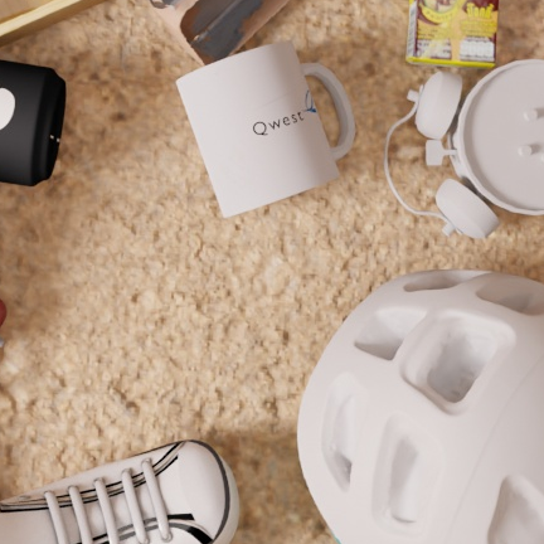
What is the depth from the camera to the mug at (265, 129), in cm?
78.6
